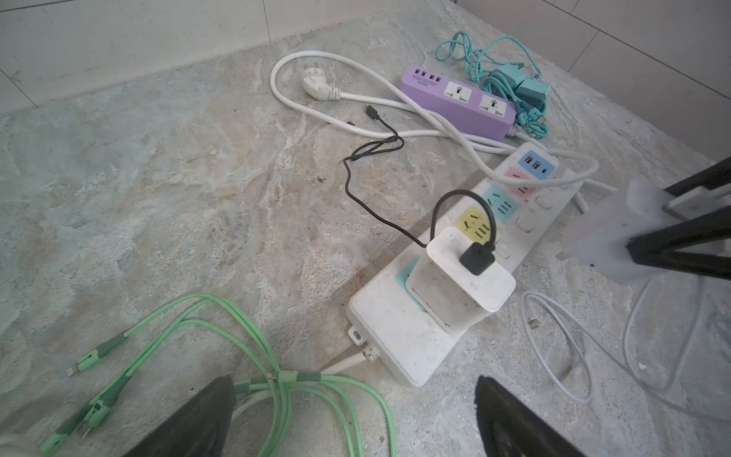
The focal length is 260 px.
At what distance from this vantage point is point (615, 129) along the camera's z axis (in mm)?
401

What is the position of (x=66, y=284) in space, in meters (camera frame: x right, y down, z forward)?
(-0.245, 0.033, 0.218)

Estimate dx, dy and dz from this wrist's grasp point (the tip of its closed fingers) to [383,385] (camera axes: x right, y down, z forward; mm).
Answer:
(25, 57, 112)

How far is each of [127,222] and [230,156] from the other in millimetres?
118

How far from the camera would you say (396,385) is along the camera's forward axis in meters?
0.207

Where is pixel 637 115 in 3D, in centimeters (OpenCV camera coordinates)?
(47.3, -19.8, 42.6)

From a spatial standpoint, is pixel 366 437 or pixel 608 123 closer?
pixel 366 437

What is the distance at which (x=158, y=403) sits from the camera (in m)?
0.186

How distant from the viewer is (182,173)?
0.282 m

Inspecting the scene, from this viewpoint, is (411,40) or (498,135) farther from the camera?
(411,40)

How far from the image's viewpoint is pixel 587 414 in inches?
8.30

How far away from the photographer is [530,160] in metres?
0.302

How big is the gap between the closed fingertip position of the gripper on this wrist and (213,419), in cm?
4.5

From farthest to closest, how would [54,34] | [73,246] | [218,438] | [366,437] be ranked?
[54,34]
[73,246]
[366,437]
[218,438]

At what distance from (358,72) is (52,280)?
430 mm

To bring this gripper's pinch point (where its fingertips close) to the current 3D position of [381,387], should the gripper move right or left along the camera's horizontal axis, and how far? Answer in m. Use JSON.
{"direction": "right", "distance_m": 0.023}

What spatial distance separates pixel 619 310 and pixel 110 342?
0.461m

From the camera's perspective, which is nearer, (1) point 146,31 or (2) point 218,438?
(2) point 218,438

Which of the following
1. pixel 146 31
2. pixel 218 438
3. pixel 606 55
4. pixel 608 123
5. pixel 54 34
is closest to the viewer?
pixel 218 438

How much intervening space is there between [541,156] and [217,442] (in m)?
0.383

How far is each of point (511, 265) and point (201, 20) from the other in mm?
512

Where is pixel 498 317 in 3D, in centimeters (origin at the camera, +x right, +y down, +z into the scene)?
(13.7, 6.6, 24.1)

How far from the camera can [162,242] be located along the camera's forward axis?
0.799 feet

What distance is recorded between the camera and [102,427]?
17.7cm

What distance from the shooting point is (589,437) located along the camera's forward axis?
0.203 meters

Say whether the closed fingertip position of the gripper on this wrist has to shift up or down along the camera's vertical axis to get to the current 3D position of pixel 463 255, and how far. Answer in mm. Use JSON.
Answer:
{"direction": "up", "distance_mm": 43}

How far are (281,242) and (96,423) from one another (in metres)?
0.176
